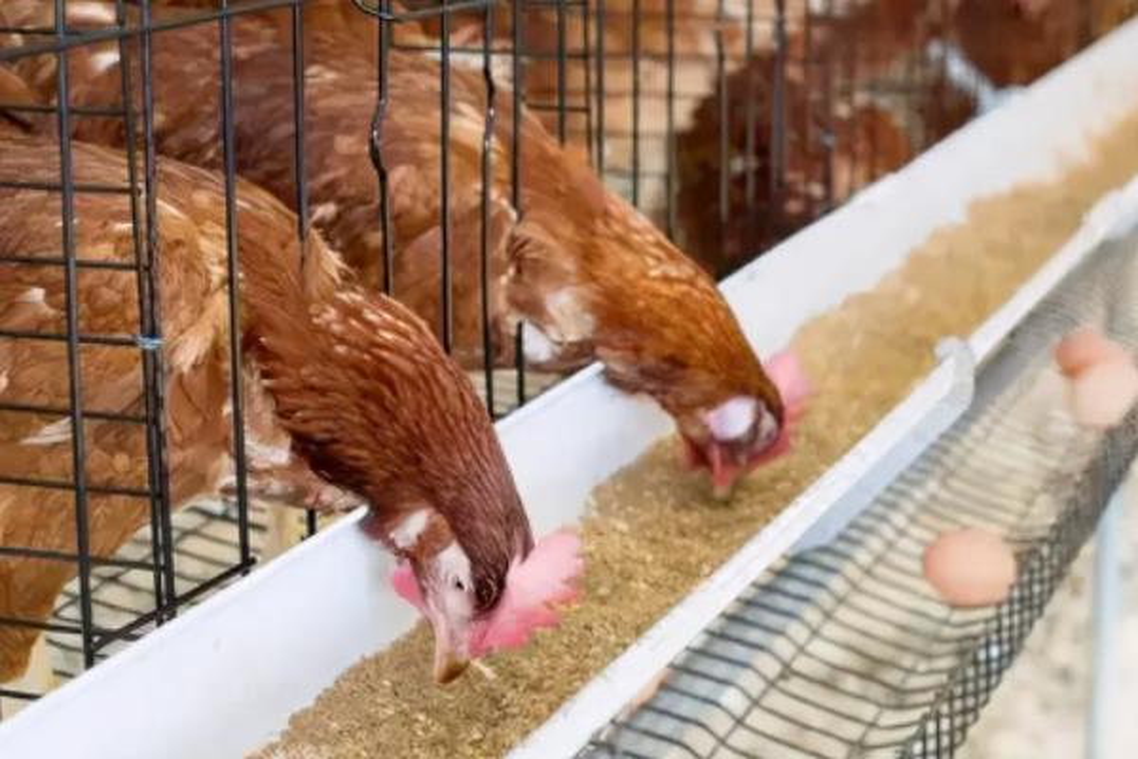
**Under 400 centimeters from the camera, the egg on wire mesh seen at 970,568?**
Yes

**Please tell me the depth of the spot at pixel 321,382 as seen from the camera. Roughly is fine. Answer in a sentence.**
The picture puts the spot at pixel 321,382 at a depth of 139 centimeters.

**What's the camera's distance to the spot at pixel 968,439? Roughly is fine. Answer in a sentence.**
The depth of the spot at pixel 968,439 is 167 centimeters.

